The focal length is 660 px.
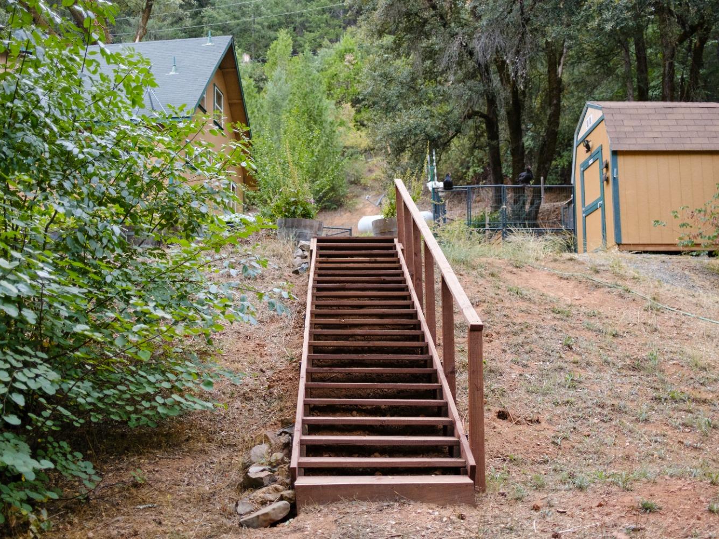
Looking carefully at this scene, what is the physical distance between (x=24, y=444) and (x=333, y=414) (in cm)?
248

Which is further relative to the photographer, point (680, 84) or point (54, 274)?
point (680, 84)

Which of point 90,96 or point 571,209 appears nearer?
point 90,96

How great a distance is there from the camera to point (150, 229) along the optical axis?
181 inches

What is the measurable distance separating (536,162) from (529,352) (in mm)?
16327

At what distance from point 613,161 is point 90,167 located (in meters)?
10.8

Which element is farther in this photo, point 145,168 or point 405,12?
point 405,12

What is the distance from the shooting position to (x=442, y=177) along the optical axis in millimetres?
27063

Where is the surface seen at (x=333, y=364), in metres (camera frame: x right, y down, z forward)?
(-0.23, 0.83, 5.73)

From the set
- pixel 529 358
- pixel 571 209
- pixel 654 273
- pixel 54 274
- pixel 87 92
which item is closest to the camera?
pixel 54 274

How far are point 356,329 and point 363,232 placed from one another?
8919 millimetres

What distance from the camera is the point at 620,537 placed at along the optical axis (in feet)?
11.3

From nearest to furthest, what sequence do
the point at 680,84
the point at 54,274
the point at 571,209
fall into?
the point at 54,274 → the point at 571,209 → the point at 680,84

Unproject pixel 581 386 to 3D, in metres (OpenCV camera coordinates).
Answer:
(2.05, 1.08, 6.08)

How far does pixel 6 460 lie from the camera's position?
9.05ft

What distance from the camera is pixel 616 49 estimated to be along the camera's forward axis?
2134 centimetres

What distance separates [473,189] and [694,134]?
8123 millimetres

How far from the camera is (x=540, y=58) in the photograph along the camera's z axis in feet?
59.8

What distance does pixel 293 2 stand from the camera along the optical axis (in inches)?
1827

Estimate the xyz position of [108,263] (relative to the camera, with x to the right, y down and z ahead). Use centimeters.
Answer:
(-160, -4, 418)

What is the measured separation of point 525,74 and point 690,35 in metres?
4.17

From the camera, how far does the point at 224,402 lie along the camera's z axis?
5663 millimetres

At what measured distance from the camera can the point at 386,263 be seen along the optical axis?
7.98 metres
